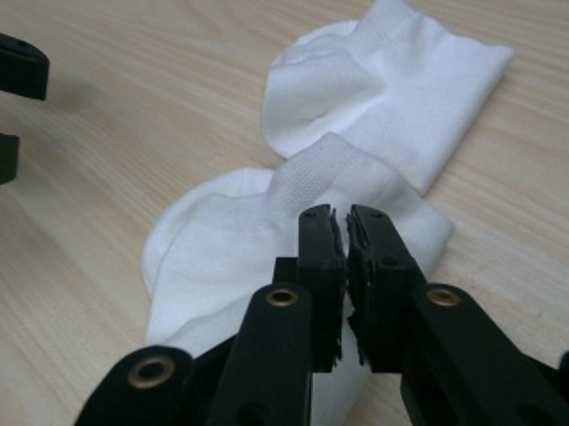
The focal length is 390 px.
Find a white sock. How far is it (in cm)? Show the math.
Position in the image: (381, 80)
Opposite edges: (283, 52), (464, 132)
Size in pixels = √((464 - 283)² + (132 - 52)²) = 198 px
Physical size ≈ 8.5 cm
Distance from the camera = focal length · physical size / size in pixels = 390 · 8.5 / 198 = 16.7 cm
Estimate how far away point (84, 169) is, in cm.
17.9
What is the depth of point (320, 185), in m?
0.103
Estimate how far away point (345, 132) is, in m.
0.151
